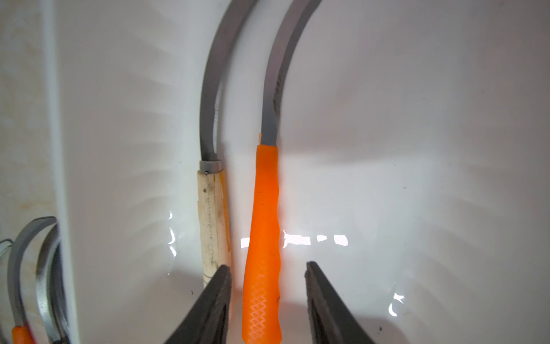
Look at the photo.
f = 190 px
Input: What lateral direction should the gripper take to approach the wooden-handled sickle @ (212, 214)? Answer in JSON.
Output: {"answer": "left"}
Input: Imagine sliding the orange-handled sickle @ (263, 238) to where the wooden-handled sickle @ (212, 214) is: how far left/right, up/down and forward/back does it go, by the camera's axes? In centimeters, please. Use signs: + is right and up and forward. Answer in JSON.
Output: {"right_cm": -3.9, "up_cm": 1.4, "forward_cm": 0.7}
